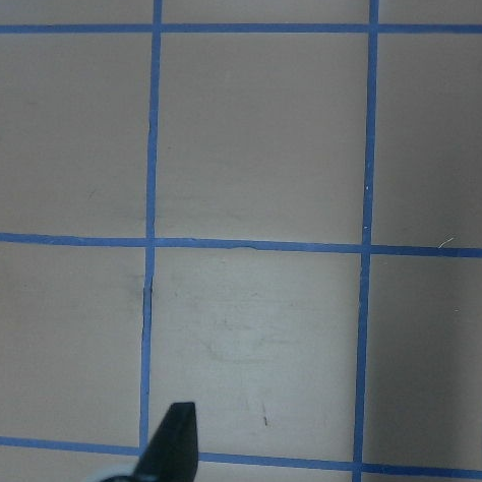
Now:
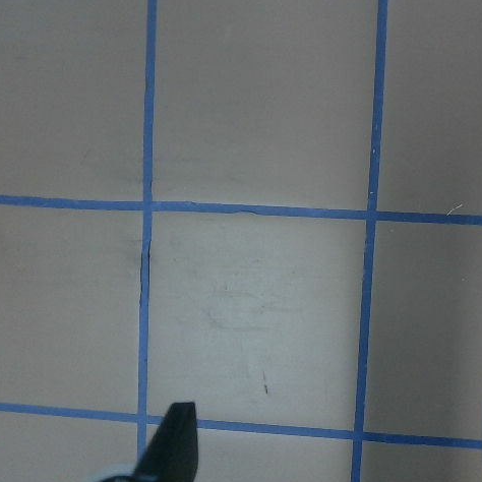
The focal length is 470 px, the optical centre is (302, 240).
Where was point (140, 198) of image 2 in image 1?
[143, 235]
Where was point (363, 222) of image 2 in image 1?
[358, 255]
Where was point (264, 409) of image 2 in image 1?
[264, 441]
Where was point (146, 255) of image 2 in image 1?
[149, 290]
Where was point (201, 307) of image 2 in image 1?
[202, 340]
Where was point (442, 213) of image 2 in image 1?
[434, 246]
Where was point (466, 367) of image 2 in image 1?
[461, 397]
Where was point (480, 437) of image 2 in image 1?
[478, 467]
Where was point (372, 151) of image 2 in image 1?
[365, 187]
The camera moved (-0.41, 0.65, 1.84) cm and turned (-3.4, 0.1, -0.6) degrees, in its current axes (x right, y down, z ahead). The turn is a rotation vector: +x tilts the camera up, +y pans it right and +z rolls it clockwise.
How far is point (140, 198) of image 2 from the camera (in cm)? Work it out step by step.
Same point in image 1: (143, 235)
Lens distortion: small
Corrected for the turn = (143, 235) rotated by (3.4, -0.1, 0.6) degrees = (142, 205)
Parallax in y = 205 - 198 = 7 px, too small to triangulate
Depth by eye ≈ 51.0 cm
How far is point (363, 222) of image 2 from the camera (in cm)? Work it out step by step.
Same point in image 1: (358, 255)
Lens distortion: small
Corrected for the turn = (358, 255) rotated by (3.4, -0.1, 0.6) degrees = (357, 228)
Parallax in x = 357 - 363 = -6 px, too small to triangulate
Depth by eye ≈ 49.5 cm
